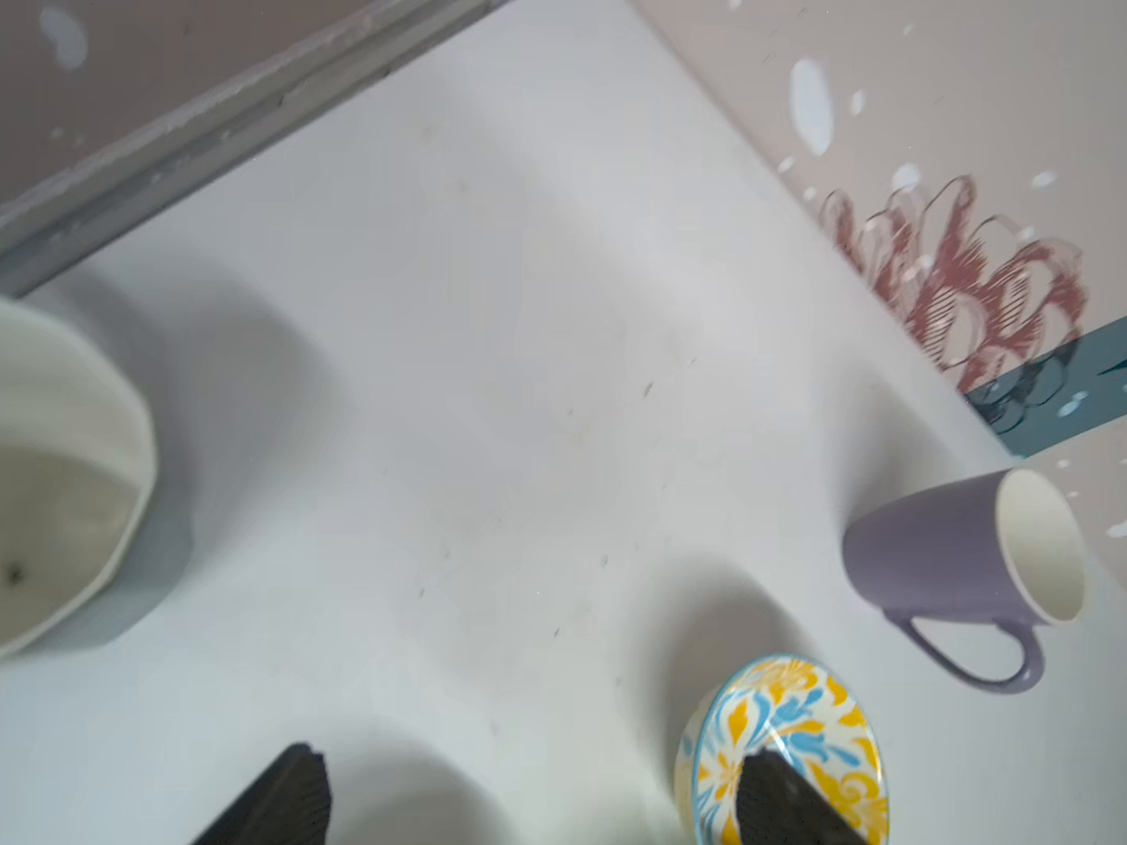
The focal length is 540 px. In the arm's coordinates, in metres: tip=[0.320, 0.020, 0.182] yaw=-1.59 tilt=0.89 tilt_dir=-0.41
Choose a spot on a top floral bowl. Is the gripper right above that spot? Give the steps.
Top floral bowl: at (784, 708)
Spot straight below the gripper: (379, 707)
Gap right in the image: about 0.214 m
Gap up in the image: about -0.005 m
Image right, in the arm's axes = (cos(yaw), sin(yaw)) = (cos(-1.59), sin(-1.59)) = (-0.019, -1.000)
Image up, in the arm's axes = (-sin(yaw), cos(yaw)) = (1.000, -0.019)
Move = gap right * image right + gap up * image up = 0.214 * (-0.019, -1.000) + (-0.005) * (1.000, -0.019) = (-0.009, -0.214) m
New position = tip + move = (0.320, 0.020) + (-0.009, -0.214) = (0.311, -0.194) m
Length of the move = sqrt((-0.009)^2 + (-0.214)^2) = 0.214 m
Lined up (within 0.02 m)? 0.214 >= 0.02, so no
